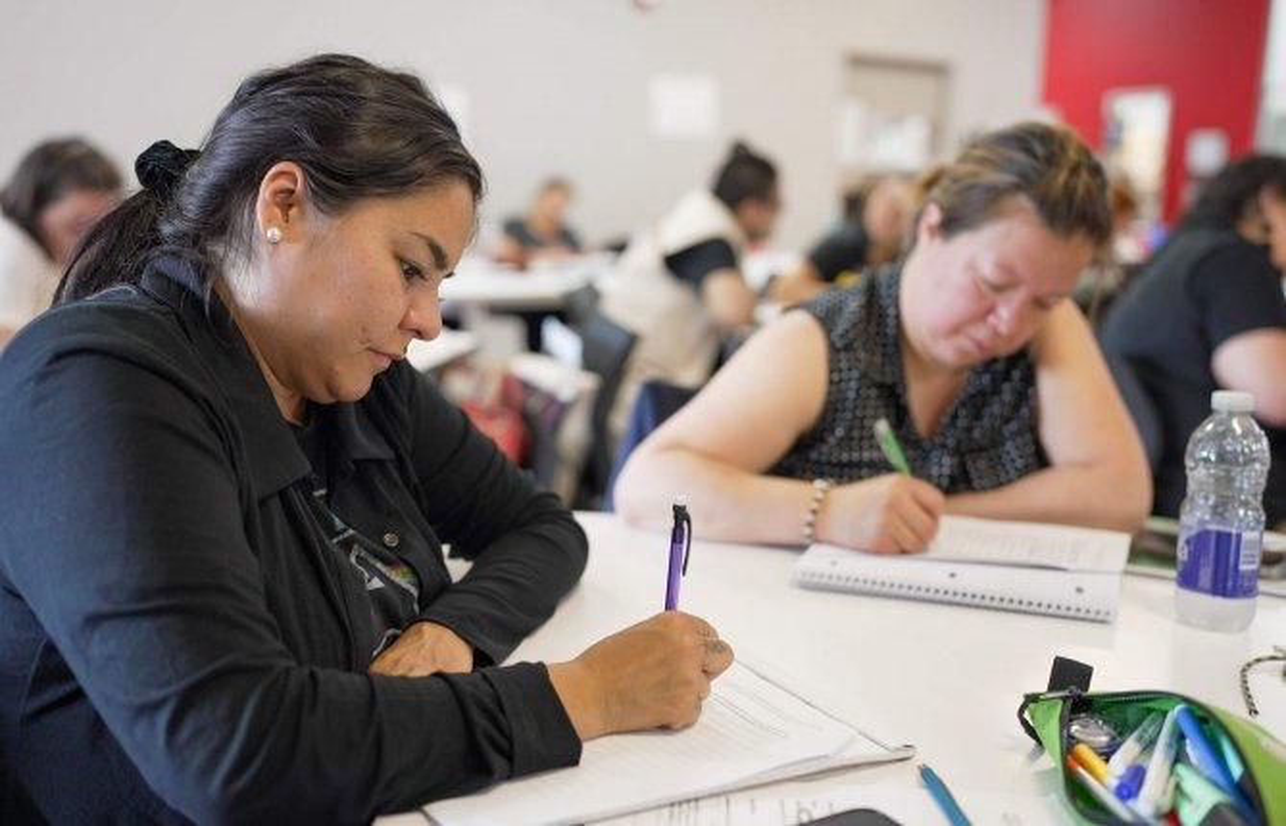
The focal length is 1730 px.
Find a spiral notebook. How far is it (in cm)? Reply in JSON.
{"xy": [987, 567], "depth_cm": 140.8}
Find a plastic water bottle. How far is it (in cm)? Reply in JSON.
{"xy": [1223, 517], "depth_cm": 138.9}
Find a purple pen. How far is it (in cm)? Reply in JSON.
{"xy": [677, 552], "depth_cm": 121.3}
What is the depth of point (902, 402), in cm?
166.7
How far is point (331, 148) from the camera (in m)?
1.14
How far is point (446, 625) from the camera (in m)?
1.24
